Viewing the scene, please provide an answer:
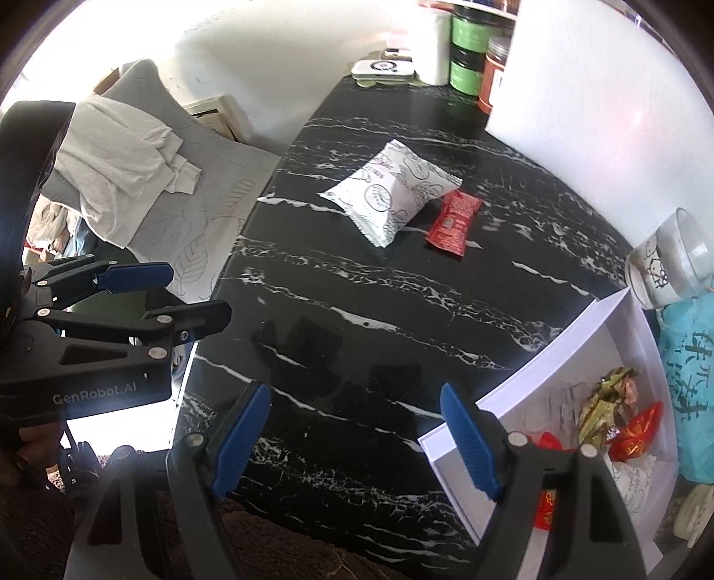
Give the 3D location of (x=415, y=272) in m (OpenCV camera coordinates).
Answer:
(0.051, -0.030, 0.234)

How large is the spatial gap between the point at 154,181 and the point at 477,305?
762 millimetres

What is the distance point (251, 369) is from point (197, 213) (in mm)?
583

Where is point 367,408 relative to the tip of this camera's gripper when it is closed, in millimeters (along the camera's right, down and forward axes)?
(8, 45, 82)

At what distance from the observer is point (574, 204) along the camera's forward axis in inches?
8.94

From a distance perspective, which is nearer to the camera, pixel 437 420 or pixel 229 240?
pixel 437 420

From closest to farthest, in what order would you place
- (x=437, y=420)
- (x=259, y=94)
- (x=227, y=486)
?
(x=227, y=486) → (x=437, y=420) → (x=259, y=94)

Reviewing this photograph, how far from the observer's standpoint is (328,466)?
0.663 feet

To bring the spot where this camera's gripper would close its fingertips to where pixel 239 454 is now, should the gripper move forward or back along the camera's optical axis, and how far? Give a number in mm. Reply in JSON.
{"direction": "back", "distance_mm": 51}

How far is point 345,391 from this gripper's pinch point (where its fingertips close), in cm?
9.4

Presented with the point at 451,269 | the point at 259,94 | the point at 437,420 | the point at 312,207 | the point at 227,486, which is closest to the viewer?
the point at 227,486

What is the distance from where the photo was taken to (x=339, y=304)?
0.24 metres

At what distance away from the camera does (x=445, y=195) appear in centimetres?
24.4

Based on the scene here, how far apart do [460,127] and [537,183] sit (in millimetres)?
118

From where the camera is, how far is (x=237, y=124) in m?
0.65

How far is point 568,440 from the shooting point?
0.17 m

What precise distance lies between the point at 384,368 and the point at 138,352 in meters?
0.18

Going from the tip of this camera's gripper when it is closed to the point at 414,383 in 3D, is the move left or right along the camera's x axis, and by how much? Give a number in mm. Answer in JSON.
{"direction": "right", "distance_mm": 45}

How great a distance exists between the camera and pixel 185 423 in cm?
22.8

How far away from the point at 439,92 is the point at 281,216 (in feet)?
0.98

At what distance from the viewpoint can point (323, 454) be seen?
8.08 inches

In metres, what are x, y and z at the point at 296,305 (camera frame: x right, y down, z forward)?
(-0.054, -0.002, 0.242)

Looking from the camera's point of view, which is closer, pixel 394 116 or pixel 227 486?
pixel 227 486

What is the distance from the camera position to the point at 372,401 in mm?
212

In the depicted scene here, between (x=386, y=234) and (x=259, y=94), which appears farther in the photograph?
(x=259, y=94)

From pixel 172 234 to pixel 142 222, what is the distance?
101mm

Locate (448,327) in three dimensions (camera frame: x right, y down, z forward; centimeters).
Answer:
(7.6, 1.7, 21.8)
